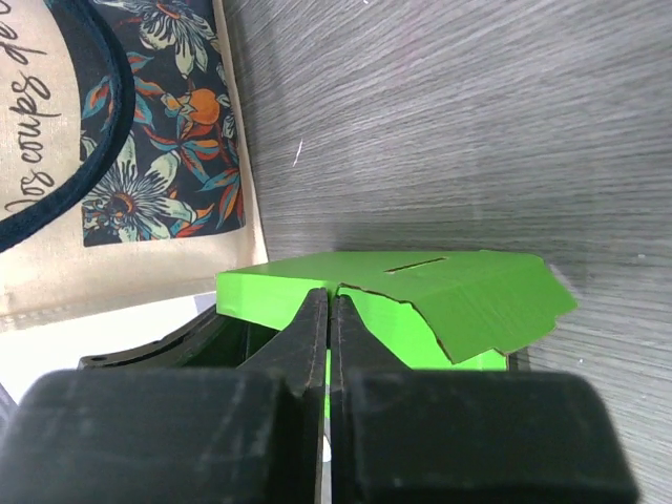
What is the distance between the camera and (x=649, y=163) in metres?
0.125

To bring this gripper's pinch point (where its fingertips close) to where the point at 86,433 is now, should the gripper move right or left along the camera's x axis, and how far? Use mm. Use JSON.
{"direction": "left", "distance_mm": 17}

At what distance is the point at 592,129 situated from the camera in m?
0.136

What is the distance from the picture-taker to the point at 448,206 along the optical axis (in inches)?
7.62

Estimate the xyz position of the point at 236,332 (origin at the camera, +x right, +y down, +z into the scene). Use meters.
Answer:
(-0.057, 0.046, 0.233)

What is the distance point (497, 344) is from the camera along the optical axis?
11.7 cm

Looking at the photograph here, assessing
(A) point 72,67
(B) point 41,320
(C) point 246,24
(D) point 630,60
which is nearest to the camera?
(D) point 630,60

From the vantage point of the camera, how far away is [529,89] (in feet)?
0.489

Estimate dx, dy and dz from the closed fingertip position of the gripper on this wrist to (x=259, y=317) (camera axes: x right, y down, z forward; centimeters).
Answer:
(-3.3, 1.3, 4.2)

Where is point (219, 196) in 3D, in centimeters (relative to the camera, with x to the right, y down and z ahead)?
(-9.5, -4.4, 33.1)

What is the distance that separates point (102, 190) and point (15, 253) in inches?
2.55

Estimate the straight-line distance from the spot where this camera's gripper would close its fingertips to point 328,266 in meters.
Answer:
0.056

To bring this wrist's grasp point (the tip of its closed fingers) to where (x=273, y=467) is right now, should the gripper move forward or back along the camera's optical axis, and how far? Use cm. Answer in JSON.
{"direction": "back", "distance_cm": 10.8}

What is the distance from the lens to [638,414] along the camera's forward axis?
146 millimetres

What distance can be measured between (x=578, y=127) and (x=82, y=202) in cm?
28.2

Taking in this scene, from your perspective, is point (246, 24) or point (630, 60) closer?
point (630, 60)

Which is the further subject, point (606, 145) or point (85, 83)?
point (85, 83)

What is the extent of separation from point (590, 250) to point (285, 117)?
21.9 cm

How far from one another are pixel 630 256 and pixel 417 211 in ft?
0.319

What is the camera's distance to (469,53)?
6.49 inches

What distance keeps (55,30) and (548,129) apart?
25.5 cm

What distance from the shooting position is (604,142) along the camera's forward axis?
0.134m

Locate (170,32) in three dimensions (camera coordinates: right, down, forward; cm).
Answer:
(-11.1, -14.7, 27.2)

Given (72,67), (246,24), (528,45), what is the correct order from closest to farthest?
(528,45) < (72,67) < (246,24)

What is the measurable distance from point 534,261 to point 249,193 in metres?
0.268

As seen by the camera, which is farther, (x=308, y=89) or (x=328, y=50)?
(x=308, y=89)

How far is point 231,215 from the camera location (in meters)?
0.346
